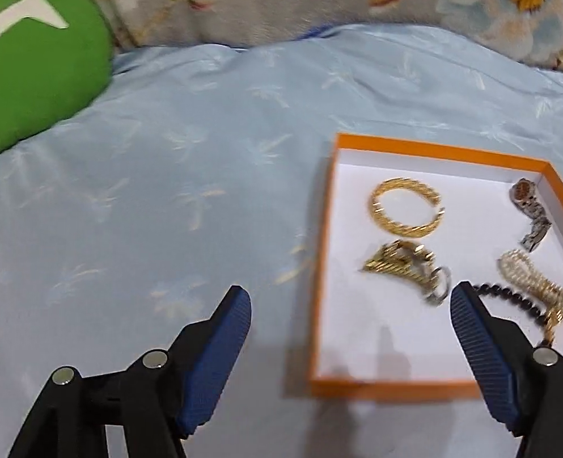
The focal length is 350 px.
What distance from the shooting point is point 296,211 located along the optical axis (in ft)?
0.848

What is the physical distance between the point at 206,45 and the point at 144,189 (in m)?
0.270

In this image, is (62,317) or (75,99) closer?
(62,317)

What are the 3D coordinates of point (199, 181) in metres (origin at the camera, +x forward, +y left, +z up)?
(0.284, 0.069, 0.038)

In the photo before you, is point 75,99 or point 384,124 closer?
point 384,124

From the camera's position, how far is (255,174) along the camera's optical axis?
0.288 m

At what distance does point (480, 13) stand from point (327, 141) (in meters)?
0.305

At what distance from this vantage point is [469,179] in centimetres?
27.8

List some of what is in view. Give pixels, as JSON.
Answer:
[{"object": "silver ring", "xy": [437, 284]}]

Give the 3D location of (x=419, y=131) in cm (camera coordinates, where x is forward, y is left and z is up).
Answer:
(33.1, -14.2, 10.1)

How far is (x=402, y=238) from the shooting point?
237 millimetres

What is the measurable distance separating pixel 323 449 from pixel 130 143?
31.2 centimetres

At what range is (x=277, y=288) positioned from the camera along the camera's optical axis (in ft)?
0.699

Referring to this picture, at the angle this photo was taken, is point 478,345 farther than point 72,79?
No

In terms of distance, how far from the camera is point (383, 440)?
14.5cm

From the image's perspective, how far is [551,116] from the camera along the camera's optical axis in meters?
0.317

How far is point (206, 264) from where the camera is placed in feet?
0.746

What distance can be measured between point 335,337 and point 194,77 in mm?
338
